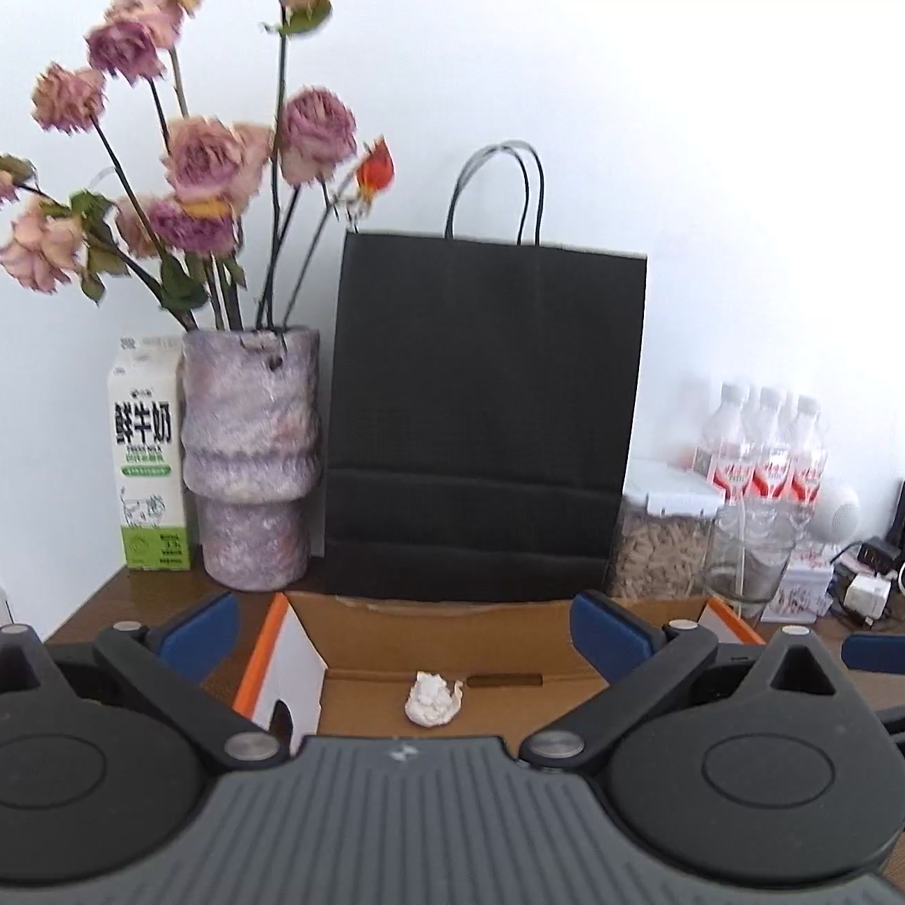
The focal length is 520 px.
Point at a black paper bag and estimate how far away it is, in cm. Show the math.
Position in the image: (485, 365)
Endpoints: (334, 362), (636, 381)
Size in the image = sqrt((636 - 334)^2 + (381 - 362)^2) = 303 px
Real size: about 24.8 cm
Distance = focal length * real size / size in the image = 520 * 24.8 / 303 = 42.6 cm
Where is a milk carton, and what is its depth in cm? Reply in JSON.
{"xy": [145, 381], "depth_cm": 43.8}
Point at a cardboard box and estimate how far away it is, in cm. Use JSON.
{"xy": [334, 664], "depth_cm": 35.7}
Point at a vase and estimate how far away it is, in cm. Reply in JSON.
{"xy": [249, 425], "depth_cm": 41.4}
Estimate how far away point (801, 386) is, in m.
0.494
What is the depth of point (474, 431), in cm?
42.3
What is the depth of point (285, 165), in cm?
31.3
